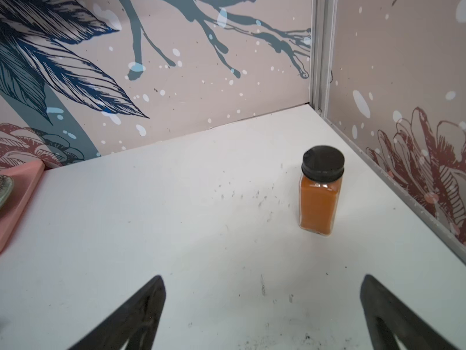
Prompt: how far left-right is the spice jar seen at (320, 194) relative to the hand
Give it in mm. No need to be exact.
Response: 59 millimetres right

Prompt: Please tell me the depth of the spice jar seen at (320, 194) as seen from the camera. Give it in mm. No need to be exact.
Response: about 208 millimetres

